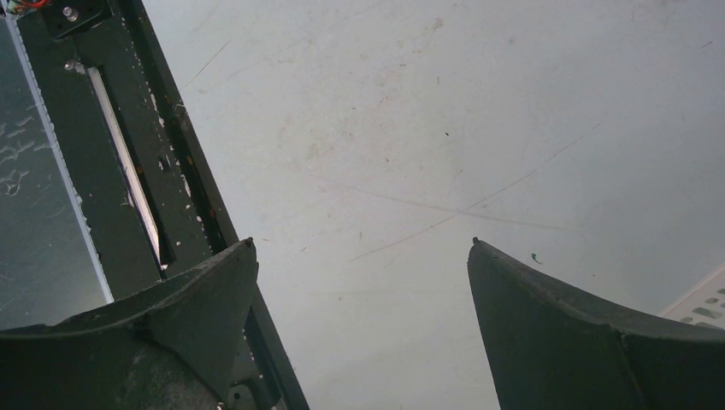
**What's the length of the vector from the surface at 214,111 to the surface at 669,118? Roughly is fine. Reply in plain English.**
About 0.43m apart.

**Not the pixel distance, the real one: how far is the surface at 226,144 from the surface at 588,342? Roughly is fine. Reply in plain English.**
Around 0.37m, point to point.

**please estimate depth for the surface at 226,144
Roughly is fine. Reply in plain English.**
0.38m, roughly.

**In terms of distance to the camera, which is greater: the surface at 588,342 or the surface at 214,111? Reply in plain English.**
The surface at 214,111 is the more distant one.

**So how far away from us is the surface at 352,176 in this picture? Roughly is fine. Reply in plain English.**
It's 0.36m away.

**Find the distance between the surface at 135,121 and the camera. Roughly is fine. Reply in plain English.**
Around 0.39m.

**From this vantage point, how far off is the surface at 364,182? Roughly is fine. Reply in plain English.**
Its depth is about 0.35m.

